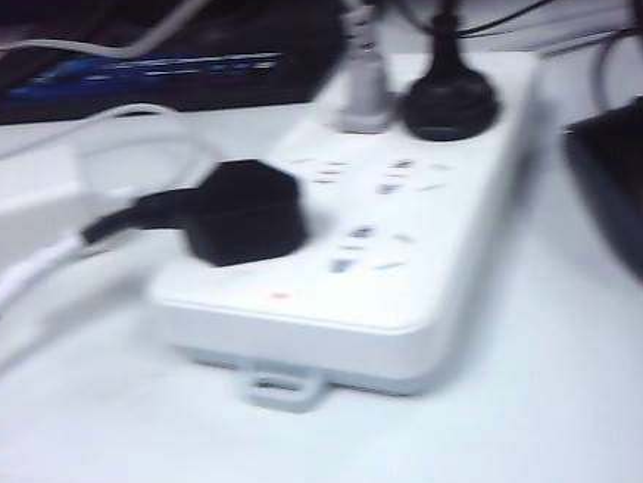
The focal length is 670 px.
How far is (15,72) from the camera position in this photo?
1.383 feet

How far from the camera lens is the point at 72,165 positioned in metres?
0.257

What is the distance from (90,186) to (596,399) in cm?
18.8

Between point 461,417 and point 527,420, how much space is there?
1.7 centimetres

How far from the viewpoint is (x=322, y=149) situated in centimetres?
24.6

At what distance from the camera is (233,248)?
193 mm

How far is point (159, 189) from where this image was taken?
303 mm

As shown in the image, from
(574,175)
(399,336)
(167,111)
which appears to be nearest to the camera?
(399,336)

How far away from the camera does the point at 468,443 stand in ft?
0.542

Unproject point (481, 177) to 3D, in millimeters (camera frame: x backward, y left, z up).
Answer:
(-214, -52, 21)

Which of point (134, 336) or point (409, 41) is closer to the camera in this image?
point (134, 336)

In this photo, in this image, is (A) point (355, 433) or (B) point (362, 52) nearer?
(A) point (355, 433)

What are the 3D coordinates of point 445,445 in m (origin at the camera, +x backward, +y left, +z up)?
(-0.166, -0.031, -0.052)

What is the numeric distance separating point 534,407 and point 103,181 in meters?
0.225

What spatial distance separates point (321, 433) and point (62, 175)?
0.141 m

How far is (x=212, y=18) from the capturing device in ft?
1.493

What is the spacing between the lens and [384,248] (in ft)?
0.630

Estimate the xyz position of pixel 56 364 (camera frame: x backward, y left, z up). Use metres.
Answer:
(-0.217, 0.083, -0.039)

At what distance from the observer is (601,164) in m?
0.210

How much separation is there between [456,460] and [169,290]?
9.2 centimetres

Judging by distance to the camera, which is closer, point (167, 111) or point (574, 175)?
point (574, 175)

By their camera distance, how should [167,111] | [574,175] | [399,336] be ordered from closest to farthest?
[399,336] → [574,175] → [167,111]

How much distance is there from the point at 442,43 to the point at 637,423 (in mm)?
136
